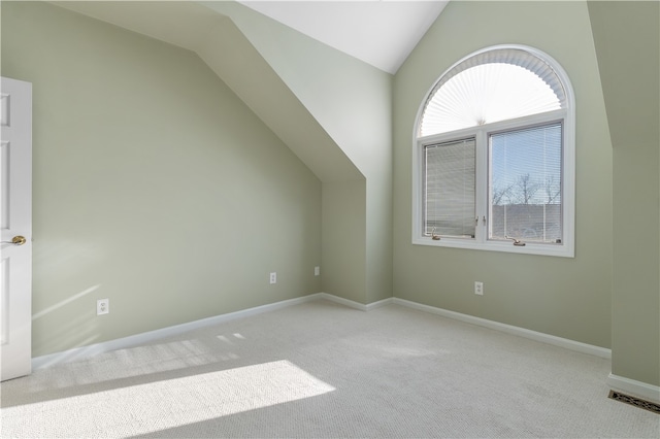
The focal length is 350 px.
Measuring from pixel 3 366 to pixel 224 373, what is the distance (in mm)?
1364

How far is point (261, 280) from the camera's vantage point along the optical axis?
3801mm

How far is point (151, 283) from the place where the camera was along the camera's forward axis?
301 centimetres

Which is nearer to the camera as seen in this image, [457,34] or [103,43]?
[103,43]

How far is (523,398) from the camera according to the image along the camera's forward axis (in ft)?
6.80

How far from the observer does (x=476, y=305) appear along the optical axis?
11.2 ft

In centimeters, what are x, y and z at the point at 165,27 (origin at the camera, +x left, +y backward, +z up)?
(133, -283, 155)

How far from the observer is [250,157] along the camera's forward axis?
3686 mm

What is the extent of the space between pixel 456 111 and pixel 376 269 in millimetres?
1880

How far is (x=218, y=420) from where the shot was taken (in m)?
1.84

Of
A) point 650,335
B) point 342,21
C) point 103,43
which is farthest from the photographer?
point 342,21

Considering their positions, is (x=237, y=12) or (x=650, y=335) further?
(x=237, y=12)

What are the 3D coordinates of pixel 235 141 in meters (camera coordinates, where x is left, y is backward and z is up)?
(0.96, -3.56, 0.79)

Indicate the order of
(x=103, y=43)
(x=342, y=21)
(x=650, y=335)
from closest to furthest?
(x=650, y=335) → (x=103, y=43) → (x=342, y=21)

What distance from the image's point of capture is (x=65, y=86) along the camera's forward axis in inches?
101

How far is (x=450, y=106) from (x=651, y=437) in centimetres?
297

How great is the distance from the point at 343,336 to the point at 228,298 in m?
1.24

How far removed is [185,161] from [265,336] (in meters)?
1.73

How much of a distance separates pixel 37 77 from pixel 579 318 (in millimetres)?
4387

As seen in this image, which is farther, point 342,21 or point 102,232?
point 342,21

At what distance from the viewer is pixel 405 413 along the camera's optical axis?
6.30 feet

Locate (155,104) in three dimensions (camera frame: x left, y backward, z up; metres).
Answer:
(1.50, -3.01, 0.99)

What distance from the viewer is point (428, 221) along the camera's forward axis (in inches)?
153
